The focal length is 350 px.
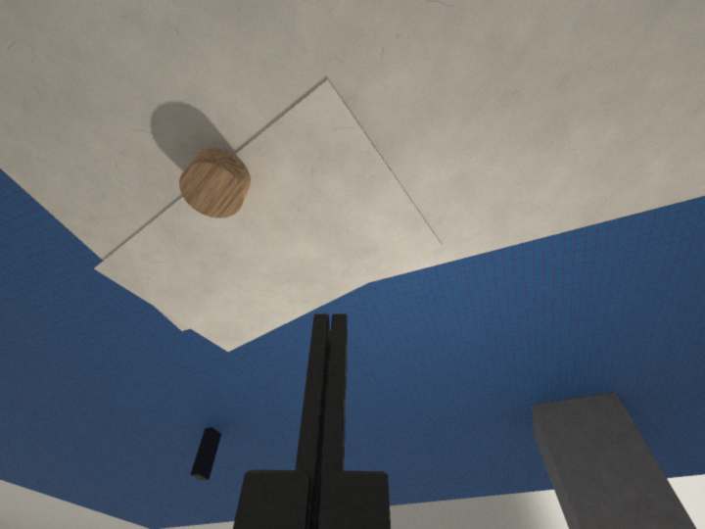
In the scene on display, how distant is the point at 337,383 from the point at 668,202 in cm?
43.0

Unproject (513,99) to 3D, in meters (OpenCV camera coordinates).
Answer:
(0.136, -0.139, 0.294)

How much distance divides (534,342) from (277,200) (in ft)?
6.498

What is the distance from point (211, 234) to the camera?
387mm

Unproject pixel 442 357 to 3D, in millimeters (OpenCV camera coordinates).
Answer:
(523, 540, 2037)

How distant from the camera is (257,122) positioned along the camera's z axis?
30.8 centimetres

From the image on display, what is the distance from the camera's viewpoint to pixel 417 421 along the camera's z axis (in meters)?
2.593

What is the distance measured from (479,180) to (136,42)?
12.35 inches

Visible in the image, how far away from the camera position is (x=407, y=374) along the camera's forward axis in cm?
216.5

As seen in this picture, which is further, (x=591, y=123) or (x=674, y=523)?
(x=674, y=523)

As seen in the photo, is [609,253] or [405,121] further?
[609,253]

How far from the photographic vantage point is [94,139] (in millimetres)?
319

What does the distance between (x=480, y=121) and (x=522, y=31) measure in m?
0.068

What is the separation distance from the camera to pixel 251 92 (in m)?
0.292

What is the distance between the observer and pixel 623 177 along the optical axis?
0.342 m

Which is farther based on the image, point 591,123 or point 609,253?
point 609,253

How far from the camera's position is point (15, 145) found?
323mm
